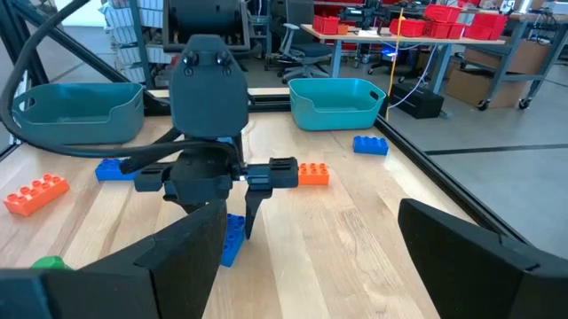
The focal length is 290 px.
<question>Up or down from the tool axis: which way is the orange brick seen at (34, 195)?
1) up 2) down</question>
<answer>2</answer>
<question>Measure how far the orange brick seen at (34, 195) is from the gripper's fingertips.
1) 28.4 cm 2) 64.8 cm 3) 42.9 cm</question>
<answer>3</answer>
